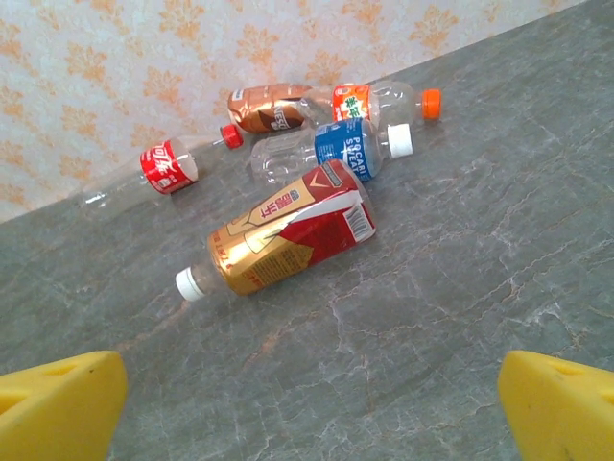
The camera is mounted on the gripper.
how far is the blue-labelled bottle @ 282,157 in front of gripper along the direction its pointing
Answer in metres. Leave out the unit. 0.30
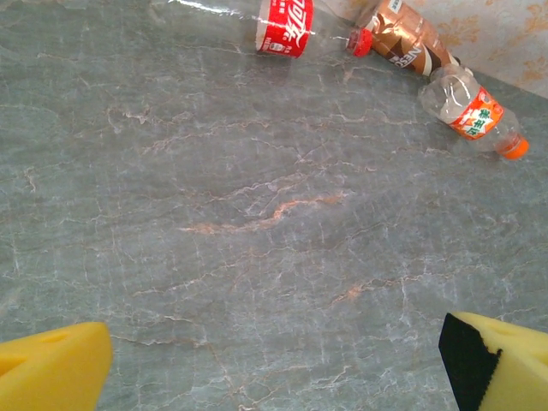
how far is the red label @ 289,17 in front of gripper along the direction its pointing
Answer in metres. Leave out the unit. 0.32
